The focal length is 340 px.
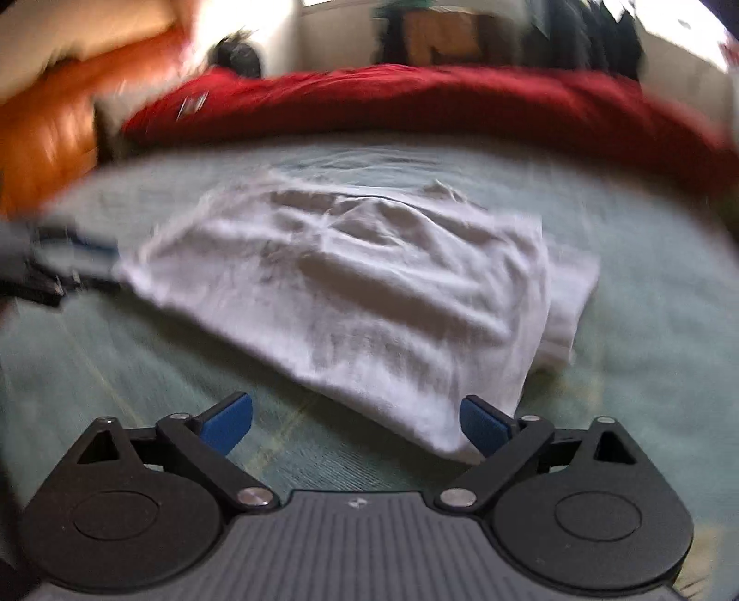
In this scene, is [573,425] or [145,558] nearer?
[145,558]

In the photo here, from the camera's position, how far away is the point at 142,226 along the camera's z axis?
418 mm

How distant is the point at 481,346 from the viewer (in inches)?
7.27

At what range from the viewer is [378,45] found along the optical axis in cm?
142.3

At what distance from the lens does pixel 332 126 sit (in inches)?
24.34

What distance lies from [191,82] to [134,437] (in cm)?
147.8

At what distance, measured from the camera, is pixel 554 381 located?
18.3cm

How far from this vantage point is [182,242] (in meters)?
0.332

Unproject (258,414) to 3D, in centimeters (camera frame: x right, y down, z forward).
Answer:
(-5.5, 5.5, 17.9)

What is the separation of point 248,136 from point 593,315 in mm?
780

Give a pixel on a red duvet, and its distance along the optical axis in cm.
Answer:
(415, 106), 53.8 cm

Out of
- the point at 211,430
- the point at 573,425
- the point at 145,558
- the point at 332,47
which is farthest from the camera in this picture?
the point at 332,47

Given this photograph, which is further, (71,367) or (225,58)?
(225,58)

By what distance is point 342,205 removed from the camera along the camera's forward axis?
1.039 ft

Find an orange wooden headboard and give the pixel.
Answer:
[51,134]

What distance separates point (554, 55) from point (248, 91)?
112.9cm

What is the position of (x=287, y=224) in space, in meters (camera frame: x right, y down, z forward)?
(-0.066, -0.086, 0.313)

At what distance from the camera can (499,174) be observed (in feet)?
1.285

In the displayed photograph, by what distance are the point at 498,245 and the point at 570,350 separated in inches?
3.88
